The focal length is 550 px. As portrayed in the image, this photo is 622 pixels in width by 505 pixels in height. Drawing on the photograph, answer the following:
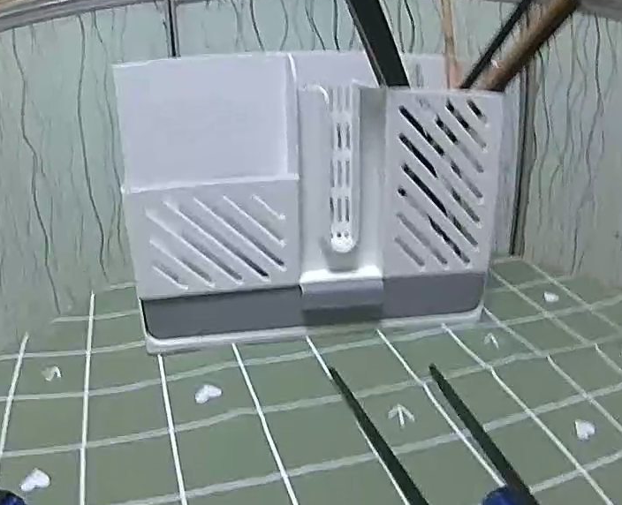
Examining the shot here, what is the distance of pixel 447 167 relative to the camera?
33.2cm

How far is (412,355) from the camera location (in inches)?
13.24

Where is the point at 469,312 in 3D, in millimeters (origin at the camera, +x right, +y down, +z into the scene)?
(114, 40, 378)

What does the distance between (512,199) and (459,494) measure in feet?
1.839

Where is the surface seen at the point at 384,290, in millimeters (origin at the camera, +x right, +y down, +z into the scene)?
(49, 24, 357)

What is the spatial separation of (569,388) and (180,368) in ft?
0.802

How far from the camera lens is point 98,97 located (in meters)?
0.655

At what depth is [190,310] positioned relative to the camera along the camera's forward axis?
0.336 meters

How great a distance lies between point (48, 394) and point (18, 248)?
52.0 centimetres

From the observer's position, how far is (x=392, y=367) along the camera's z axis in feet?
1.064

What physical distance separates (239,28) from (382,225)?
41.6 cm

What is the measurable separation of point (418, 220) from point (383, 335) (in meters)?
0.081

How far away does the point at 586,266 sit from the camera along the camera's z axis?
2.437 ft

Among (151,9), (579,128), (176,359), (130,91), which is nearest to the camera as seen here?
(130,91)

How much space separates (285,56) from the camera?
0.306 meters

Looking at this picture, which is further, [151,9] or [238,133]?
[151,9]

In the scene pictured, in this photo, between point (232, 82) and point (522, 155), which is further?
point (522, 155)

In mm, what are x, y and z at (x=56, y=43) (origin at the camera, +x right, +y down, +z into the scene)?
(-320, -289, 623)

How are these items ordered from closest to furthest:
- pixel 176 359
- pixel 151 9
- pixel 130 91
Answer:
pixel 130 91 → pixel 176 359 → pixel 151 9

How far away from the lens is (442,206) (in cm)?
34.5

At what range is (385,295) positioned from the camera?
0.358 metres

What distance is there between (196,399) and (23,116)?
561 millimetres

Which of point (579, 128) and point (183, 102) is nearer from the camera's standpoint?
point (183, 102)
